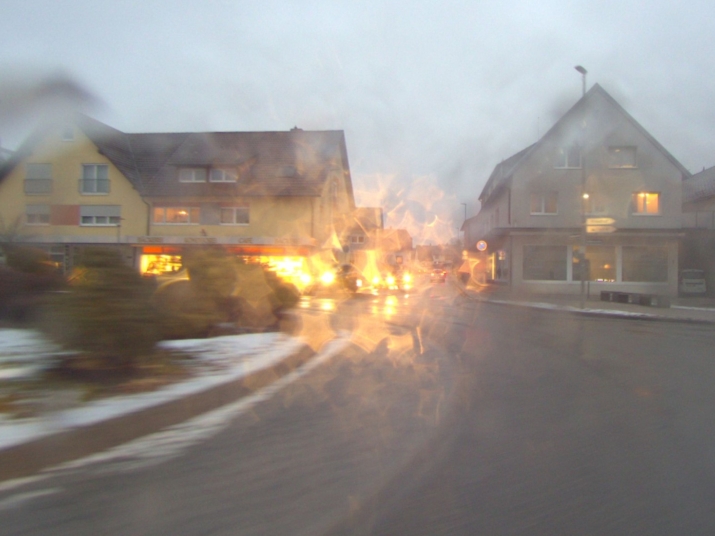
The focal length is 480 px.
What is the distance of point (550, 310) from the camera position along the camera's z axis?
1598 centimetres

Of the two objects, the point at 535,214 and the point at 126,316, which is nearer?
the point at 126,316

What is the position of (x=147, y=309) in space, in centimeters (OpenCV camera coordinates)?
(-210, 40, 508)

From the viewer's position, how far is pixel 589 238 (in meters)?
16.4

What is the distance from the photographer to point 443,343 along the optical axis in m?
8.43

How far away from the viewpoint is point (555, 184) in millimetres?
28912

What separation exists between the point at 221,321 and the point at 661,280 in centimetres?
2881

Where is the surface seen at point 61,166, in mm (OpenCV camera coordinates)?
(-20753, -6878, 35957)

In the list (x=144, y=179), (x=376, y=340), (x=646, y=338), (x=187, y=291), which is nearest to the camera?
(x=187, y=291)

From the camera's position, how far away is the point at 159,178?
35.1m

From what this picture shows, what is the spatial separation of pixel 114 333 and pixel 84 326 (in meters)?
0.27

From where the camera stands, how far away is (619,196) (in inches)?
1108

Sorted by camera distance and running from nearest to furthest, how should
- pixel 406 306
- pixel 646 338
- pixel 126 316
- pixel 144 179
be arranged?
1. pixel 126 316
2. pixel 646 338
3. pixel 406 306
4. pixel 144 179

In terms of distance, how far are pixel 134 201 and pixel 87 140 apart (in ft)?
17.9

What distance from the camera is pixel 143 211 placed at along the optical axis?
1368 inches

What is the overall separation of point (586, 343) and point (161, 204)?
1259 inches

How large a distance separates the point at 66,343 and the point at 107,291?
568 mm

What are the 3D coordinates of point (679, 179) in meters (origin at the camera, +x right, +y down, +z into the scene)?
(19.63, -5.19, 27.51)

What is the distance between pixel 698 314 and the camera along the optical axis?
13.5 metres

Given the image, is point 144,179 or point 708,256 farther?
point 144,179

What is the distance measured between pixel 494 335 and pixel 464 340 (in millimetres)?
1091

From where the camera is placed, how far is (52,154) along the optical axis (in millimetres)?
36020

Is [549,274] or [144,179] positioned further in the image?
[144,179]
